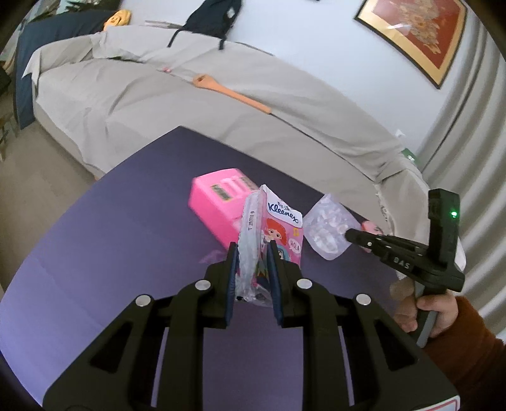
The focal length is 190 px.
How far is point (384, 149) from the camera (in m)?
0.813
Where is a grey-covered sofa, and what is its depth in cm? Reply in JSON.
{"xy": [190, 104], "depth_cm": 61.5}
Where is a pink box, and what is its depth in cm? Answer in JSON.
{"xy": [215, 202], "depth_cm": 21.0}
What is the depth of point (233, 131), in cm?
54.9
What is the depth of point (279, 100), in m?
0.844
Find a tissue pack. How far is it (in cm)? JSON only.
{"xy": [278, 228], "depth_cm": 15.6}
